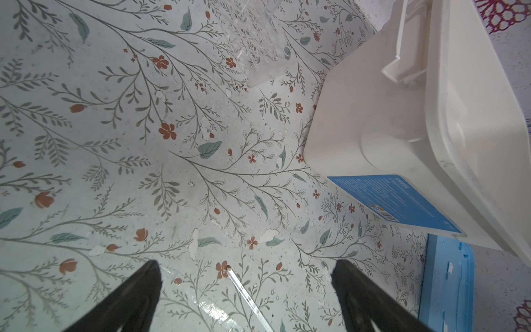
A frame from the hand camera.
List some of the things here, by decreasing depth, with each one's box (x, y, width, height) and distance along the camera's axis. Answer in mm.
- clear plastic bag: [220, 0, 70, 87]; 282 mm
- white stick: [227, 267, 47, 65]; 228 mm

